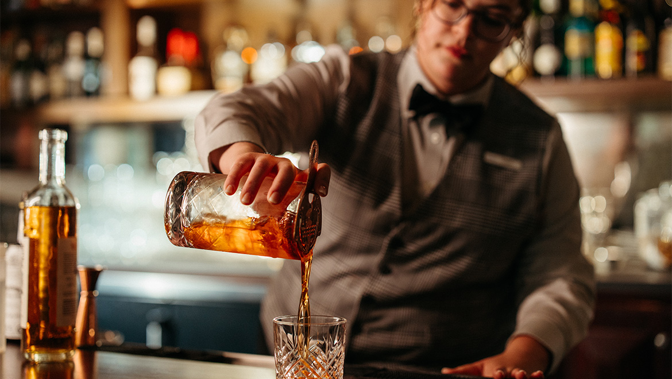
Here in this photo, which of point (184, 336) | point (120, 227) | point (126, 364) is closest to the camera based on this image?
point (126, 364)

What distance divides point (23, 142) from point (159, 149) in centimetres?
79

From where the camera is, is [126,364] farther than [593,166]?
No

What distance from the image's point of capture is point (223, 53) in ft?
9.30

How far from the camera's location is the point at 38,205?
902 millimetres

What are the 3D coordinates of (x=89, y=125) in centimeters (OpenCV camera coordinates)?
(-127, -33, 322)

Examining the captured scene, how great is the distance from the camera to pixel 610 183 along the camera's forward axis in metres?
2.62

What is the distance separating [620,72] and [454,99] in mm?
1330

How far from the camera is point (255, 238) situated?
29.6 inches

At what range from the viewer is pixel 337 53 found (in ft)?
4.45

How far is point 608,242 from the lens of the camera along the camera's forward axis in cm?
246

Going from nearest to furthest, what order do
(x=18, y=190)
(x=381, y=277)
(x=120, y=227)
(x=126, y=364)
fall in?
(x=126, y=364) → (x=381, y=277) → (x=120, y=227) → (x=18, y=190)

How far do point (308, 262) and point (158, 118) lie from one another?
2261mm

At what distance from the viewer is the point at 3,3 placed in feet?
10.6

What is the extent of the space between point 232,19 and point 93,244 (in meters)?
1.24

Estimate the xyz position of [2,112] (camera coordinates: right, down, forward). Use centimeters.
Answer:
(-166, -38, 310)

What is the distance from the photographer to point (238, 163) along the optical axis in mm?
732

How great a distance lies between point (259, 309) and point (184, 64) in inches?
50.5

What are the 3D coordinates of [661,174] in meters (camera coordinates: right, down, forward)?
(1.34, -0.06, 2.57)

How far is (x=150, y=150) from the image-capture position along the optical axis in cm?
322

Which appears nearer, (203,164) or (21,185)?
(203,164)

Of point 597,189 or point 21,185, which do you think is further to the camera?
point 21,185

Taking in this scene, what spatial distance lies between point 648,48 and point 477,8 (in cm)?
150
